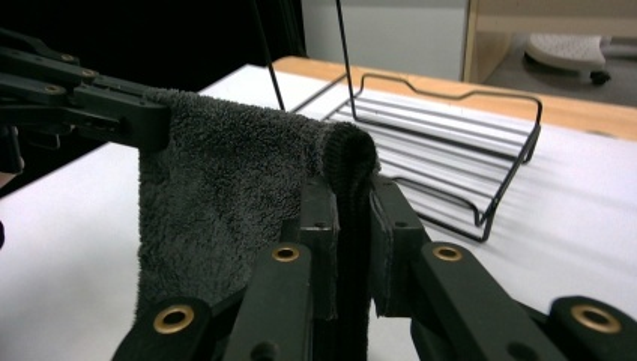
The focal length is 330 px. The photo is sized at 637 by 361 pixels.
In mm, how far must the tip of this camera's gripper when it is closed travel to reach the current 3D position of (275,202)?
27

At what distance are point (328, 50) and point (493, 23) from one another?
2.539ft

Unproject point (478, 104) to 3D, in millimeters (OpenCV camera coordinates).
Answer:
(207, -99, 416)

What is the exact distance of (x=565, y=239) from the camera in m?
0.236

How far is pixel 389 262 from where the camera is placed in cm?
7.8

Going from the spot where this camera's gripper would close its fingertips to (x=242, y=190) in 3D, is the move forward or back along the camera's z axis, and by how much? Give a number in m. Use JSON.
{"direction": "forward", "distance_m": 0.022}

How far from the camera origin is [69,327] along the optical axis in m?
0.259

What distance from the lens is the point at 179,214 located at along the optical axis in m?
0.162

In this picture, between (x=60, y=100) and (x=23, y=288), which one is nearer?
(x=60, y=100)

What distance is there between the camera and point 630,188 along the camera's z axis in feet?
0.847

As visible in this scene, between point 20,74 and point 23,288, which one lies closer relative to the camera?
point 20,74

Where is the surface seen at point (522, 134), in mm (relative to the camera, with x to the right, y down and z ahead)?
(209, -48, 330)

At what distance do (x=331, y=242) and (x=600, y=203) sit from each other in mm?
281

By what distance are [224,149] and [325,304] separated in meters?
0.085

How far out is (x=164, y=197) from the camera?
0.164 m

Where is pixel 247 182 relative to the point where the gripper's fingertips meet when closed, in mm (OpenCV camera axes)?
(-37, -8, 20)

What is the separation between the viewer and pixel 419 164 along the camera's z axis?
0.326 metres

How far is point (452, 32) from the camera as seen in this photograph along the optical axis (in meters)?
1.307

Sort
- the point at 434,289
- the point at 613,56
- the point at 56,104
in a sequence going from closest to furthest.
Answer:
the point at 434,289
the point at 56,104
the point at 613,56

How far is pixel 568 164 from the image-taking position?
0.947 feet

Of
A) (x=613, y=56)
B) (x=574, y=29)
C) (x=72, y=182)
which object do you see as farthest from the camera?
(x=613, y=56)

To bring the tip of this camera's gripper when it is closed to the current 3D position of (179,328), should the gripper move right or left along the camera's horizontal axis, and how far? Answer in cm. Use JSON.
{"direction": "left", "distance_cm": 3.1}

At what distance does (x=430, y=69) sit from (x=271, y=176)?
5.007 ft

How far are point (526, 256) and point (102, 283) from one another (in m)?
0.348

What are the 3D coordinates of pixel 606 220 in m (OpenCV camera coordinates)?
(0.215, 0.029, 0.241)

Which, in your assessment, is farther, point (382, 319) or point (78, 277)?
point (78, 277)
